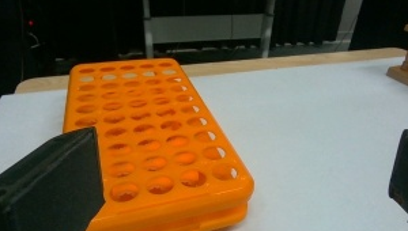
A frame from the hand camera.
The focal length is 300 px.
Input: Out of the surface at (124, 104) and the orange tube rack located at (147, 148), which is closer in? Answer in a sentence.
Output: Of the orange tube rack located at (147, 148) and the surface at (124, 104), the one nearer the lens is the orange tube rack located at (147, 148).
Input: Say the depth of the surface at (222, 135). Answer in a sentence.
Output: The distance between the lens and the surface at (222, 135) is 247 mm.
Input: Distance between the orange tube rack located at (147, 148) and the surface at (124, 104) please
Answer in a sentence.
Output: The real-world distance between the orange tube rack located at (147, 148) and the surface at (124, 104) is approximately 70 mm.
